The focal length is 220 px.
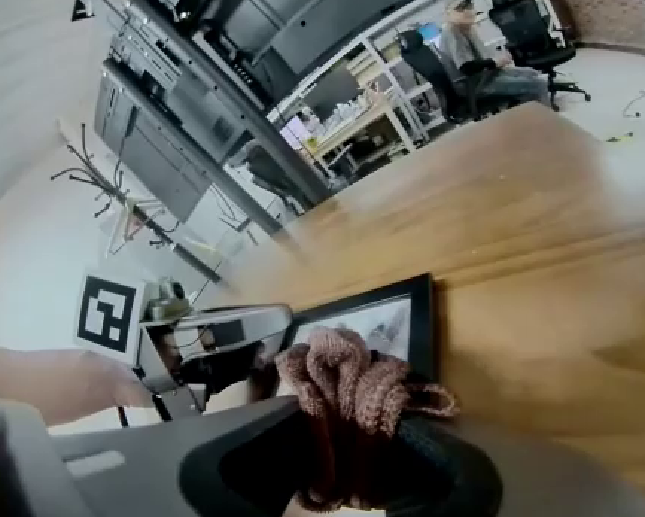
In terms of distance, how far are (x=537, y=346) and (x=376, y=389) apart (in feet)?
0.29

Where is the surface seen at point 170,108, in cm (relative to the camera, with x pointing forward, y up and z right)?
(58.0, 47.3, -47.1)

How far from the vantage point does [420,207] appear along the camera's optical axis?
0.24 m

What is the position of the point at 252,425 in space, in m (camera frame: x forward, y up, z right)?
(0.061, -0.054, -0.024)

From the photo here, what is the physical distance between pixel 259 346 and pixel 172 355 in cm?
8.7

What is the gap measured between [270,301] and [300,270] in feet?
0.23

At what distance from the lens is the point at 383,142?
295.3cm

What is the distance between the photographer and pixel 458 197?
8.11 inches

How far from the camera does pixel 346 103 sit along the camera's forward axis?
243.1cm

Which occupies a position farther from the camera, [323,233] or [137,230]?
[137,230]

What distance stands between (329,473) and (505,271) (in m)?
0.15

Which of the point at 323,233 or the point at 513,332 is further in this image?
the point at 323,233

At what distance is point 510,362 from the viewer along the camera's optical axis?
0.08 meters

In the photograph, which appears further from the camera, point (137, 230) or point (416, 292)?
point (137, 230)

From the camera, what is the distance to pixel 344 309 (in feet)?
0.63

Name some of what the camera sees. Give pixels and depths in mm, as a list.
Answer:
- bunched pinkish-brown knitted cloth (350,386): 77 mm

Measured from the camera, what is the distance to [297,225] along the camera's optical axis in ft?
1.82

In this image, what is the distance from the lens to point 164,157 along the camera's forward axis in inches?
29.69
